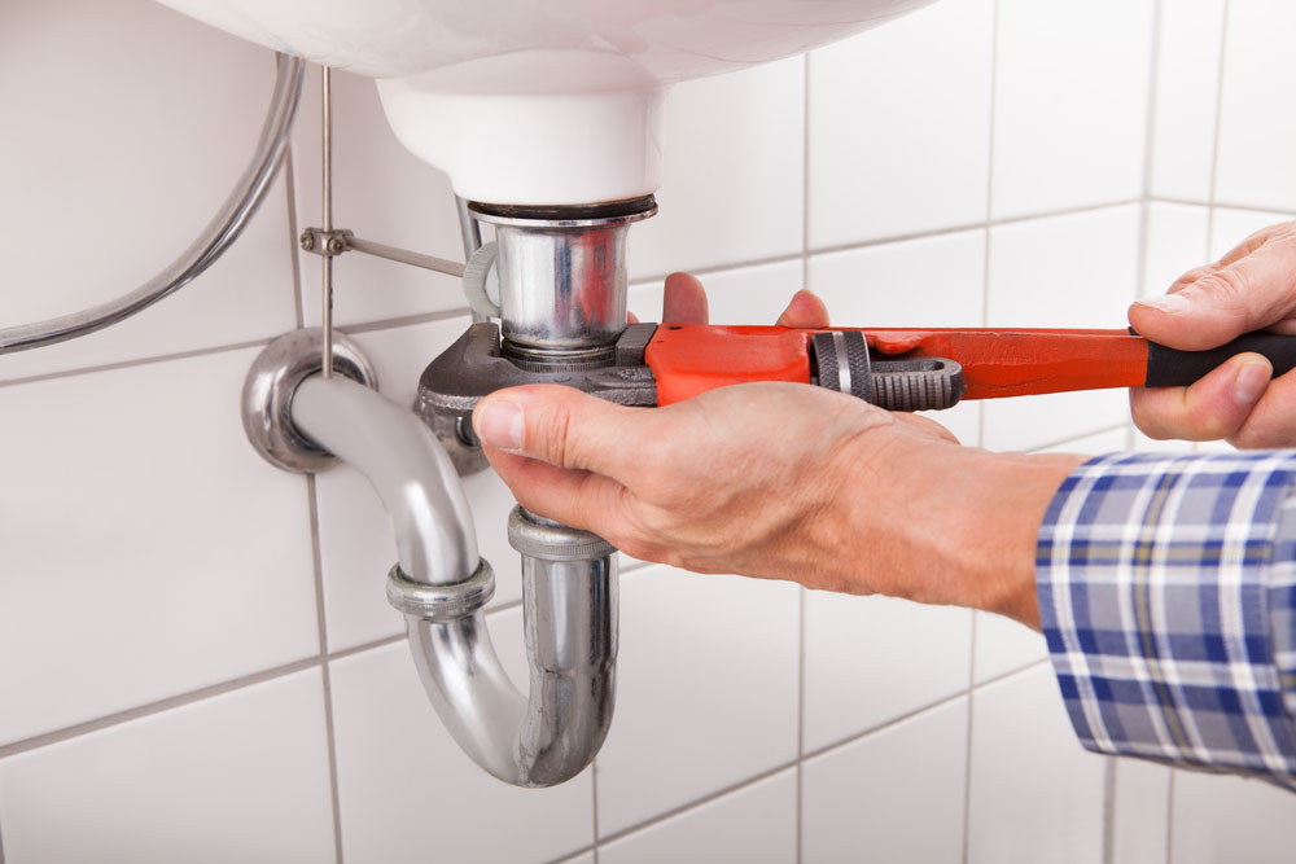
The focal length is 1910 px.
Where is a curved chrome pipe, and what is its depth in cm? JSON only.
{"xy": [463, 632], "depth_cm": 73.0}
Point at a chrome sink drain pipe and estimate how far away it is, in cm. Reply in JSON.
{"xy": [441, 520], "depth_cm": 71.5}
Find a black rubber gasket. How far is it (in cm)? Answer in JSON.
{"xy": [567, 210], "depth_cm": 63.6}
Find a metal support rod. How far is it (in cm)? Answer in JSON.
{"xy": [328, 211], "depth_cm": 75.0}
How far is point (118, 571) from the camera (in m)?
0.76
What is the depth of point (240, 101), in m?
0.74
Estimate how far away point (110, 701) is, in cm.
76.7
